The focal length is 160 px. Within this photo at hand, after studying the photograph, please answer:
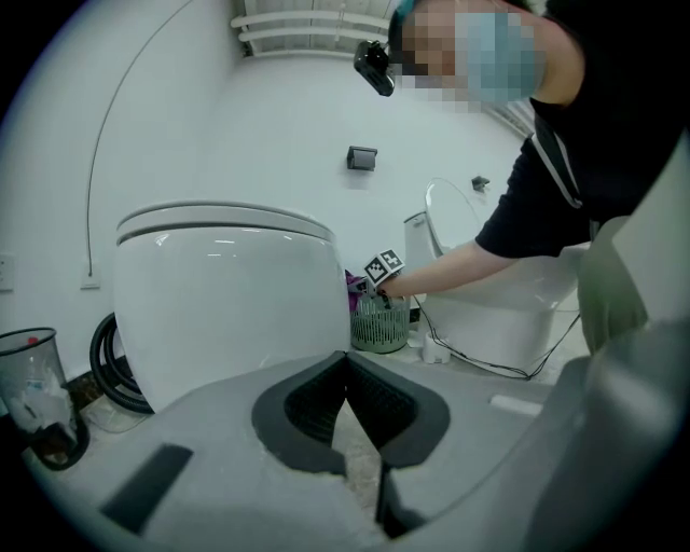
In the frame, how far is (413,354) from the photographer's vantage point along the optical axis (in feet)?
2.01

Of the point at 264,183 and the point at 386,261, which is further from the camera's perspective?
the point at 264,183

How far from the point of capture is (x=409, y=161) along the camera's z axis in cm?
97.3

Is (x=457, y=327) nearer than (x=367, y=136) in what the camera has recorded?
Yes

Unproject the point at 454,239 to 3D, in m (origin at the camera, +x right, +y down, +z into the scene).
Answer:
(0.506, -0.160, 0.663)

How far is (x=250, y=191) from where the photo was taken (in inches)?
32.24

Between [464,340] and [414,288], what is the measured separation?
0.35 meters

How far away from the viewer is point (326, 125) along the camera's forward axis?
86.8cm

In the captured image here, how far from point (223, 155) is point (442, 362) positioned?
63.60 inches

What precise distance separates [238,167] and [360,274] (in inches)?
39.72

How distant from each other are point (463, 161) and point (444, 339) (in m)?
1.47

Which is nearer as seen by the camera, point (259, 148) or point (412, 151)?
point (259, 148)

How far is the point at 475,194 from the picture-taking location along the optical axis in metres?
1.09

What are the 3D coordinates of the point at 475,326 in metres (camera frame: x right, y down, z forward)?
(0.454, 0.180, 0.462)

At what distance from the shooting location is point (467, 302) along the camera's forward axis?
0.50 metres

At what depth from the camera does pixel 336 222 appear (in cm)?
91.1

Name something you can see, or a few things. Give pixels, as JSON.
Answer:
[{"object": "toilet", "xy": [226, 297]}]

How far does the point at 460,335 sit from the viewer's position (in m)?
0.51
